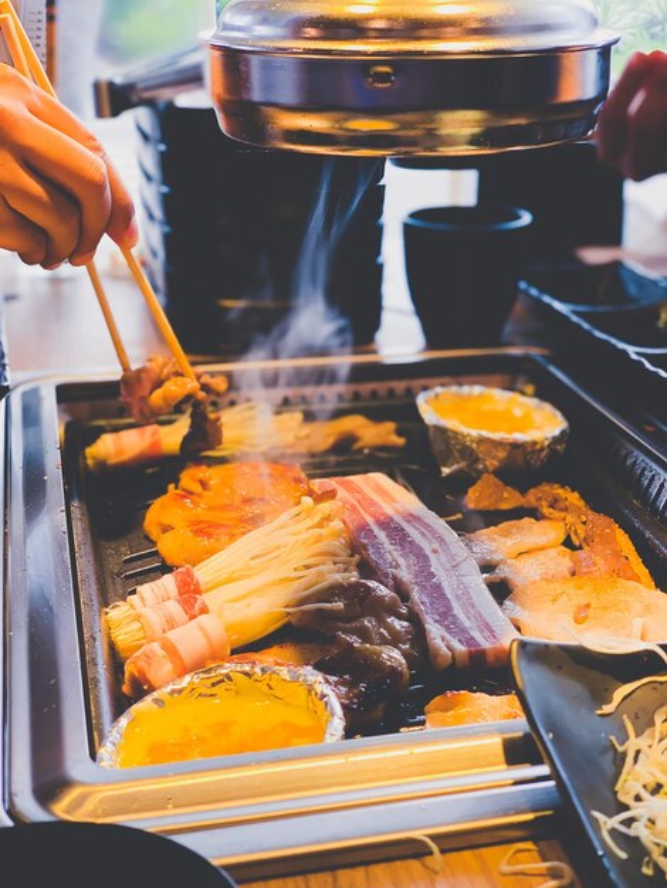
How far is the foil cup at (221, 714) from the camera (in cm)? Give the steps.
Edges: (99, 749), (344, 717)
True span ≈ 9.3 cm
Span in pixels = √((344 - 99)² + (749 - 717)²) = 247 px
Focal length ≈ 1380 px
Depth = focal length · true span / span in pixels = 1380 · 9.3 / 247 = 52.0 cm
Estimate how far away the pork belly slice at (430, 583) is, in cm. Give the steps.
Edges: (361, 474), (490, 665)
True span ≈ 10.2 cm
Span in pixels = √((490 - 361)² + (665 - 474)²) = 230 px
Depth = focal length · true span / span in pixels = 1380 · 10.2 / 230 = 61.2 cm
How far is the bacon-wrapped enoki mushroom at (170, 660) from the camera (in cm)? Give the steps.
Edges: (123, 683), (228, 634)
True span ≈ 4.6 cm
Span in pixels = √((228 - 123)² + (683 - 634)²) = 116 px
Depth = focal length · true span / span in pixels = 1380 · 4.6 / 116 = 54.7 cm
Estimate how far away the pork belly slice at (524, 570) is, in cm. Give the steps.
Edges: (484, 580), (573, 559)
True span ≈ 4.1 cm
Span in pixels = √((573 - 484)² + (580 - 559)²) = 91 px
Depth = focal length · true span / span in pixels = 1380 · 4.1 / 91 = 62.2 cm
